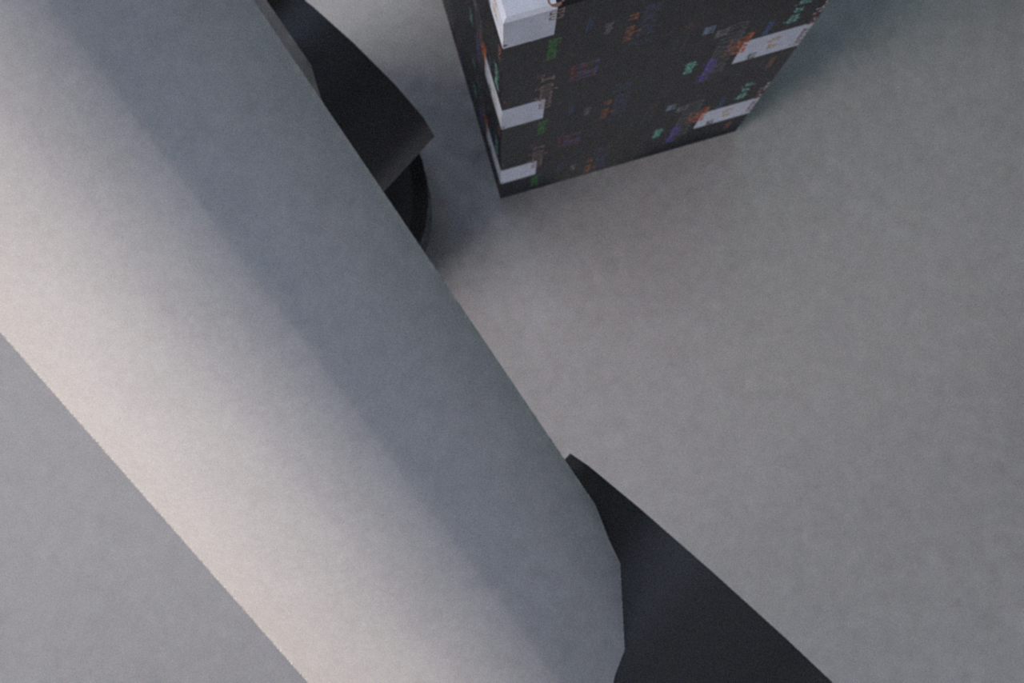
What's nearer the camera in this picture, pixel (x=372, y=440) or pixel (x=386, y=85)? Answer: pixel (x=372, y=440)
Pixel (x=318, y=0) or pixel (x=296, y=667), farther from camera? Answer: pixel (x=318, y=0)
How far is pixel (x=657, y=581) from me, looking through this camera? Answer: 8.0 inches
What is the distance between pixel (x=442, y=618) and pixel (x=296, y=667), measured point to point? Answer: 1.0 inches
